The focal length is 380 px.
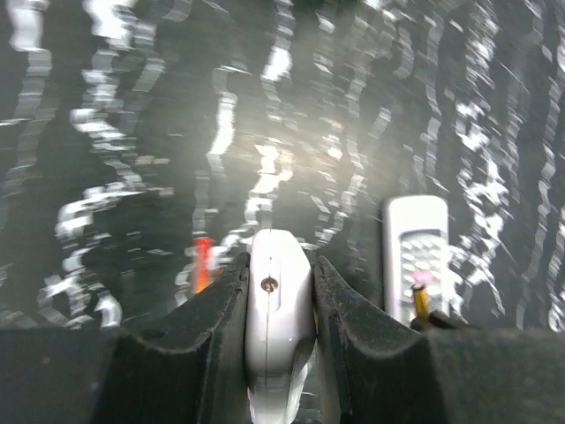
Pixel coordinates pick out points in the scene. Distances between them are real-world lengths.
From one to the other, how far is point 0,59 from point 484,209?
0.411 m

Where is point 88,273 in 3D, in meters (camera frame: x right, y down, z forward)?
(-0.145, 0.046, 0.287)

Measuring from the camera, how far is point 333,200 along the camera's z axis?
1.065 ft

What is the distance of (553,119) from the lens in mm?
368

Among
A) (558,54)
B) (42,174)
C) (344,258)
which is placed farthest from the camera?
(558,54)

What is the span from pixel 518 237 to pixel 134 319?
360 mm

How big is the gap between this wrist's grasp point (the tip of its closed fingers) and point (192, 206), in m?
0.168

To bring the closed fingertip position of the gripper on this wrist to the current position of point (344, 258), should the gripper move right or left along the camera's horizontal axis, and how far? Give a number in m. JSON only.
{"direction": "right", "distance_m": 0.054}

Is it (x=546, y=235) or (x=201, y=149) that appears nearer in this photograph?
(x=201, y=149)

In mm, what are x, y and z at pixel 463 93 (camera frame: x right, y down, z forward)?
(166, -108, 344)

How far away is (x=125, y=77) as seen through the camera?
0.283 metres

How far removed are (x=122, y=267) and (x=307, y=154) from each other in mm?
171

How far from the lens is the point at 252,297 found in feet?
0.372

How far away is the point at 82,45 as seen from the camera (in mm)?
276

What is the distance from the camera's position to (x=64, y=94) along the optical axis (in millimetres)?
275

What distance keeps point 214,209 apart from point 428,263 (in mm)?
188

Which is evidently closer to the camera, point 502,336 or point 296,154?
point 502,336

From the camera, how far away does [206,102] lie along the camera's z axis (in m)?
0.297

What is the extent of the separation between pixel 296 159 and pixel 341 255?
3.59 inches

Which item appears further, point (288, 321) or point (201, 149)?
point (201, 149)

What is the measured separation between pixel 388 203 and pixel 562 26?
253 mm

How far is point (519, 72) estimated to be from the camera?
35.6cm

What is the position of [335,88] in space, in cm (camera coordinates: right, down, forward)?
(4.5, -10.3, 31.8)

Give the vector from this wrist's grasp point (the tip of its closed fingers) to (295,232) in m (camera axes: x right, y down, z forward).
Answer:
(0.011, -0.002, 0.170)

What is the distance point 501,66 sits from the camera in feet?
1.153

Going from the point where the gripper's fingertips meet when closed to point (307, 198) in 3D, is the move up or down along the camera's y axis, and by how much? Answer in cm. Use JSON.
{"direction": "up", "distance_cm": 3.1}

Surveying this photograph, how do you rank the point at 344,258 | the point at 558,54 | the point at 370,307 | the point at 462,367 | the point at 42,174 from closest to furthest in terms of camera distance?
the point at 462,367, the point at 370,307, the point at 42,174, the point at 344,258, the point at 558,54
